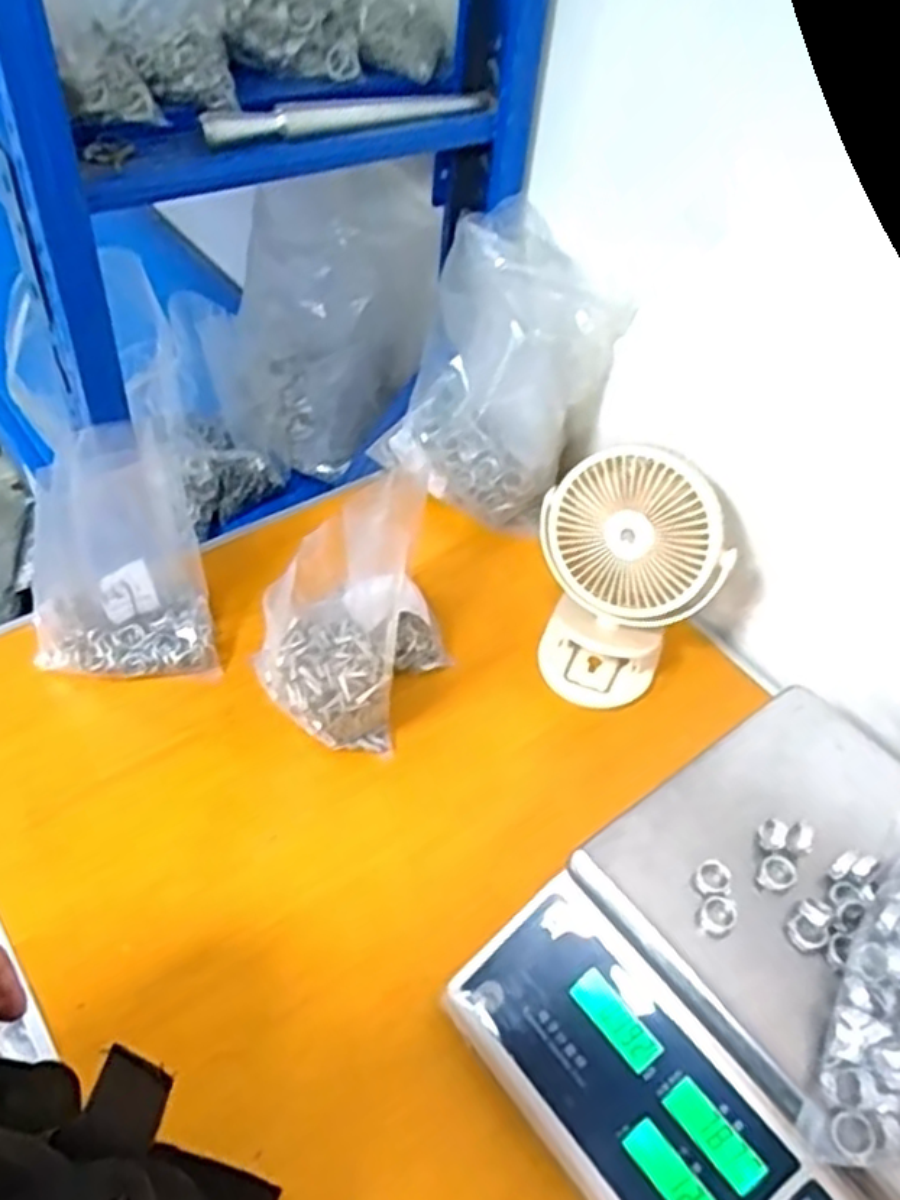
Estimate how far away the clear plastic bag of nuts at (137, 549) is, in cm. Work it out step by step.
Opposite edges: (125, 422), (125, 676)
Physical span ≈ 20.0 cm
Apparent span = 676 - 422 = 254 px
Focal length ≈ 890 px
Distance = focal length × physical span / apparent span = 890 × 20.0 / 254 = 70.1 cm
